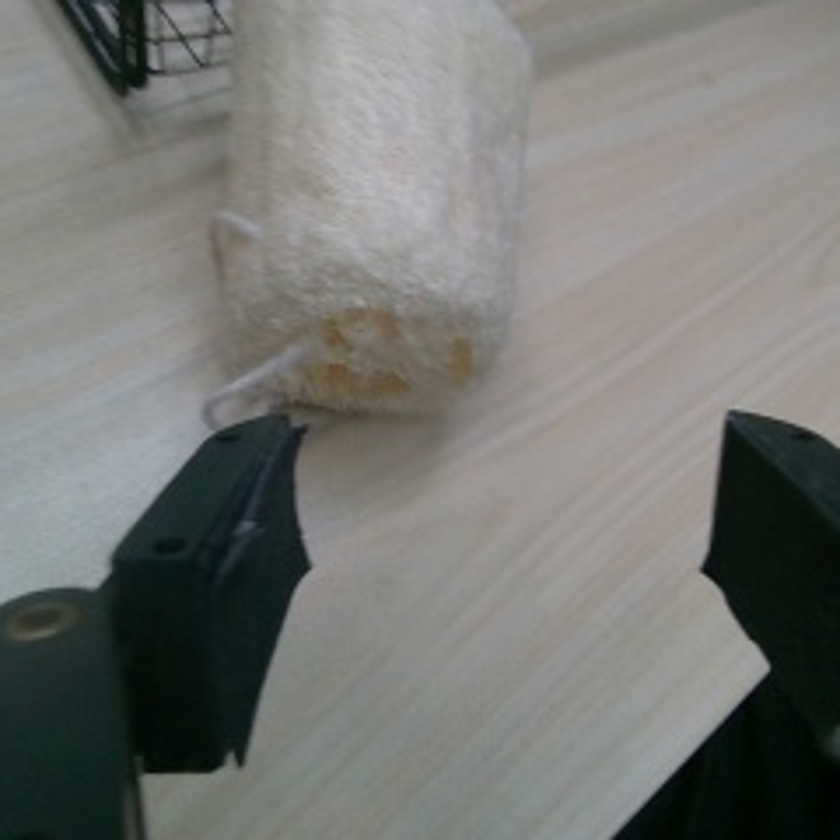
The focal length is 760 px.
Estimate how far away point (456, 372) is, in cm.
15.1
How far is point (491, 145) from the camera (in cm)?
15.3
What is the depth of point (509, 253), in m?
0.156
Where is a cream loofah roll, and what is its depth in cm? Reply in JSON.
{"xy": [365, 236], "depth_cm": 13.2}
